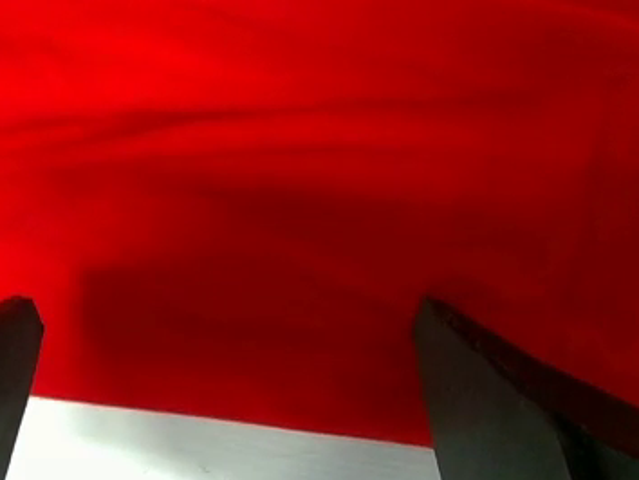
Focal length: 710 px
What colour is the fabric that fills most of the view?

Red

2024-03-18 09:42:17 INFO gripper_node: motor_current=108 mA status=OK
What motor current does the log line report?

108 mA

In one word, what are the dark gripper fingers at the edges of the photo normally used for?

Grasping

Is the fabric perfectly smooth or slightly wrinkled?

Slightly wrinkled

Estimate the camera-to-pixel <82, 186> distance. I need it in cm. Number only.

15.5

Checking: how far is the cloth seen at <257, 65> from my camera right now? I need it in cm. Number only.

13.9

